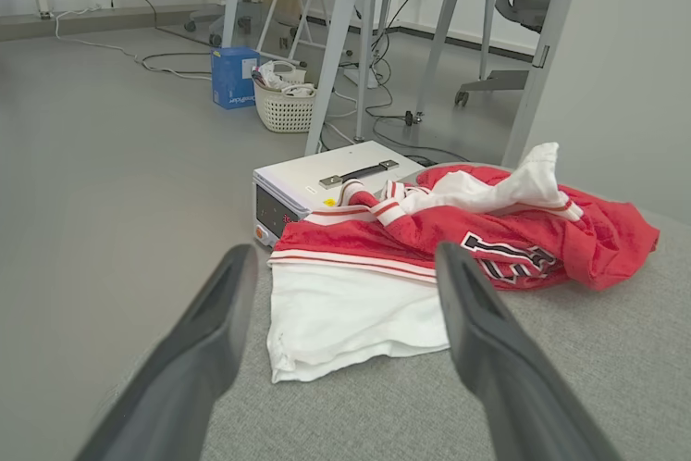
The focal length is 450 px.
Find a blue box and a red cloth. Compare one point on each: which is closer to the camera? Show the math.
Blue box: at (235, 59), depth ≈ 153.6 cm
Red cloth: at (535, 249), depth ≈ 30.2 cm
Comparison: 30.2 < 153.6
Closer: red cloth
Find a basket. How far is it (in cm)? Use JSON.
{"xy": [284, 110], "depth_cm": 143.0}
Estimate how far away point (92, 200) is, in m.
1.092
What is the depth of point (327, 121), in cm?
158.1
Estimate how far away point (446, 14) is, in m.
1.467
